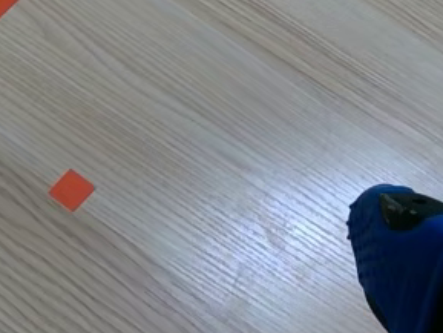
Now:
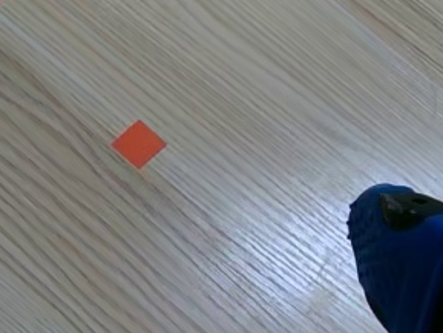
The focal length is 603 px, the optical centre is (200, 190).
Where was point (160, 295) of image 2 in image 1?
[99, 318]
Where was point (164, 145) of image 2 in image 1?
[94, 188]
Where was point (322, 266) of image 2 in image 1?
[236, 278]
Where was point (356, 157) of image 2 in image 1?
[260, 181]
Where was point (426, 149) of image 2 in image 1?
[322, 167]
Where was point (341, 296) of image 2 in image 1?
[253, 303]
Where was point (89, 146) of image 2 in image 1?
[29, 196]
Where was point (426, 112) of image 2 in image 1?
[321, 135]
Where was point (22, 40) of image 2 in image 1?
out of view
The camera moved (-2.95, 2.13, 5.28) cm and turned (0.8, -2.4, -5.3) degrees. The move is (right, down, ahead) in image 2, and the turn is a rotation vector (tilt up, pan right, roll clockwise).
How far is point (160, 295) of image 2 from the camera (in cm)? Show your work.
In image 1: (99, 318)
Lens distortion: small
Corrected for the turn = (99, 318) rotated by (-0.8, 2.4, 5.3) degrees = (113, 317)
Parallax in x = 113 - 160 = -47 px
Pixels from centre = 113 - 200 = -87 px
Depth = (focal length * move right - pixels from centre * move ahead) / parallax = (603 * (-2.95) - (-87) * 5.28) / (-47) = (-1778.85 - (-459.36)) / (-47) = -1319.49 / (-47) = 28.1 cm
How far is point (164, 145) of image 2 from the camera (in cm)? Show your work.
In image 1: (94, 188)
Lens distortion: small
Corrected for the turn = (94, 188) rotated by (-0.8, 2.4, 5.3) degrees = (120, 188)
Parallax in x = 120 - 164 = -44 px
Pixels from centre = 120 - 200 = -80 px
Depth = (focal length * move right - pixels from centre * move ahead) / parallax = (603 * (-2.95) - (-80) * 5.28) / (-44) = (-1778.85 - (-422.4)) / (-44) = -1356.45 / (-44) = 30.8 cm
